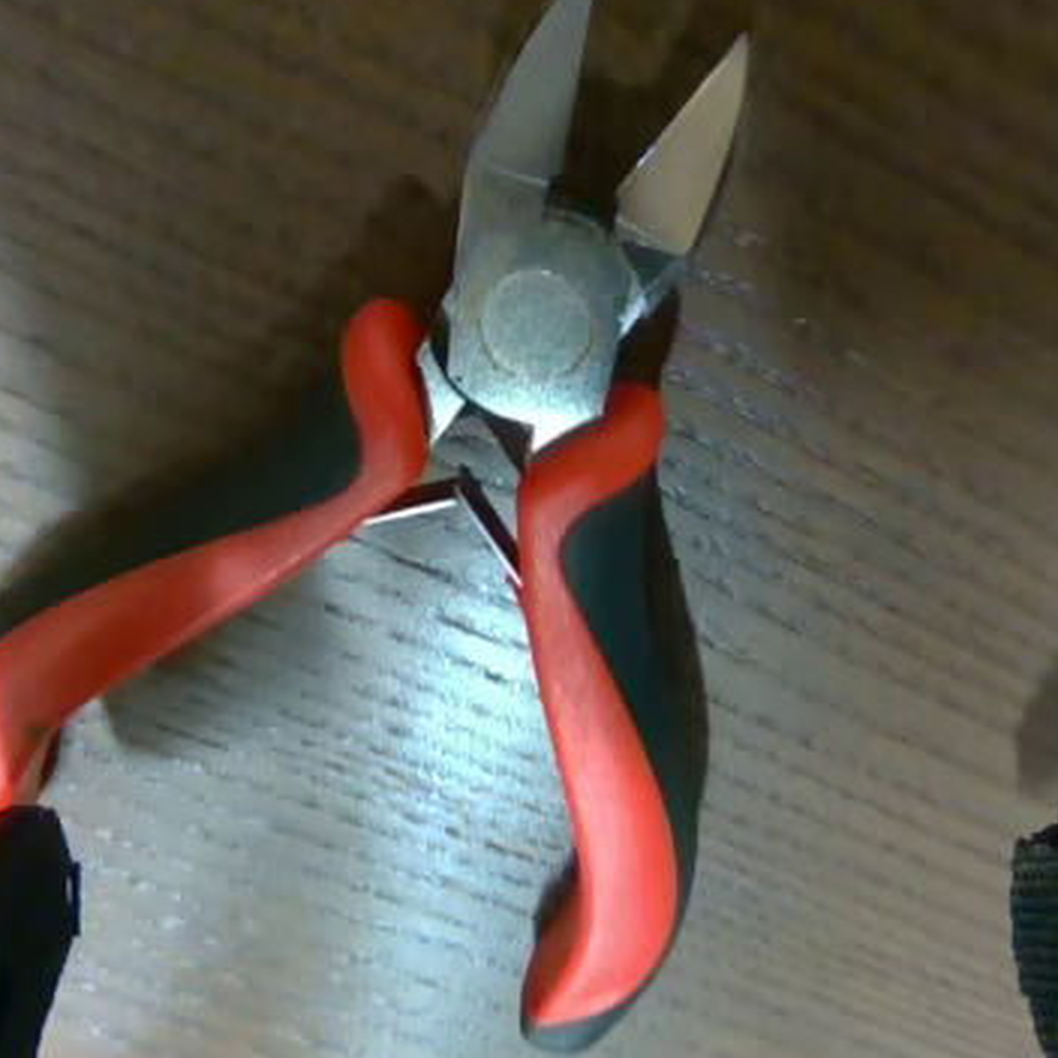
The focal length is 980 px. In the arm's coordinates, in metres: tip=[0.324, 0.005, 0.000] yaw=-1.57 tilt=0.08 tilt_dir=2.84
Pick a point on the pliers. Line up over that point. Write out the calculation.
Pliers: pixel (563, 272)
Going straight down, the gripper lands at: (543, 766)
Gap right in the picture ≈ 0.002 m
Gap up in the picture ≈ 0.057 m
Picture right, in the arm's axes = (cos(yaw), sin(yaw)) = (cos(-1.57), sin(-1.57)) = (0.001, -1.000)
Picture up, in the arm's axes = (-sin(yaw), cos(yaw)) = (1.000, 0.001)
Move = gap right * picture right + gap up * picture up = 0.002 * (0.001, -1.000) + 0.057 * (1.000, 0.001) = (0.057, -0.002) m
Target = tip + move = (0.324, 0.005) + (0.057, -0.002) = (0.381, 0.003) m
Distance to move = sqrt(0.057^2 + (-0.002)^2) = 0.057 m
Already lined up (within 0.02 m)? 0.057 >= 0.02, so no
